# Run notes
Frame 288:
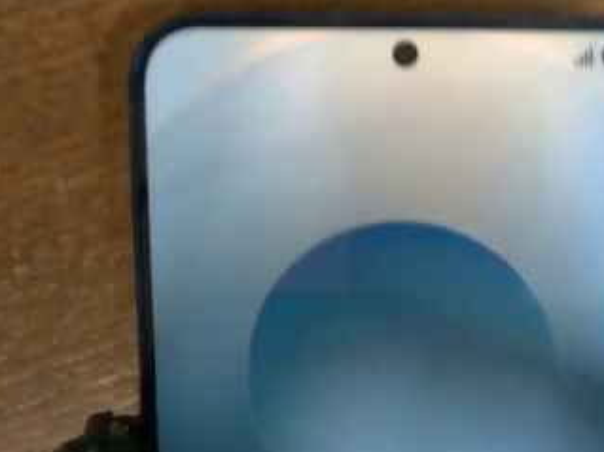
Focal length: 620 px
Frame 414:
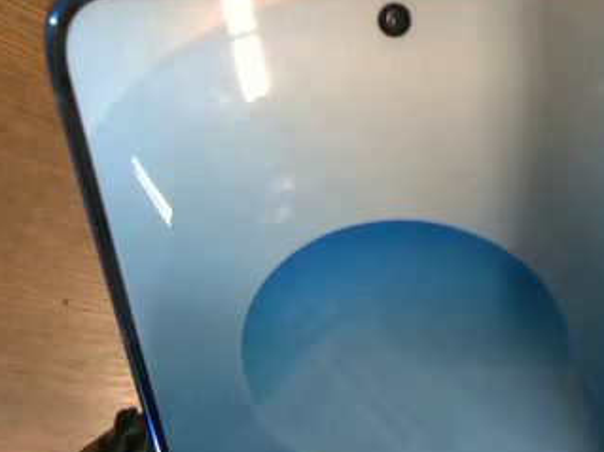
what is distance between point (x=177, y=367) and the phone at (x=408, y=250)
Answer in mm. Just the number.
36
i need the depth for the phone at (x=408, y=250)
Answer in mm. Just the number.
75
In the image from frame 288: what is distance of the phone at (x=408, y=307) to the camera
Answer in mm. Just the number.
82
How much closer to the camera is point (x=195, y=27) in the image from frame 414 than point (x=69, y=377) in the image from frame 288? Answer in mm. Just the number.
33
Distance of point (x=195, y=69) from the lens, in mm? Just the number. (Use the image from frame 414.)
71
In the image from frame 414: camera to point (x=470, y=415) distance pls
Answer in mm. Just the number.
83
